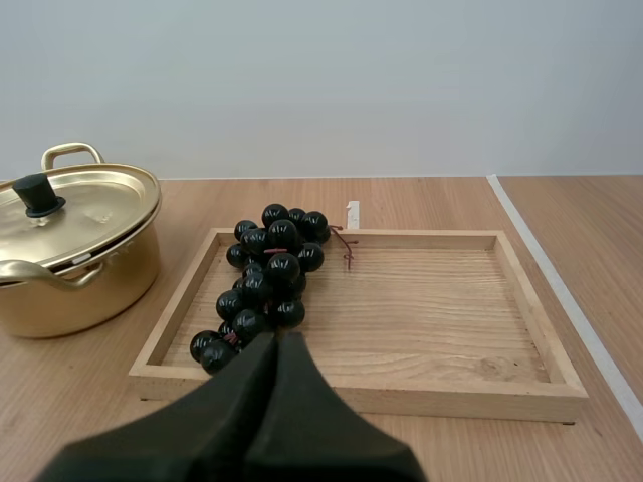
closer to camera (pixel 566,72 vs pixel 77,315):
pixel 77,315
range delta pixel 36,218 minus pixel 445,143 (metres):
-0.161
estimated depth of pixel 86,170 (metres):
0.361
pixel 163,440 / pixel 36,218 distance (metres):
0.308
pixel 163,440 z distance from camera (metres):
0.053
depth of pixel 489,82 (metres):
0.407
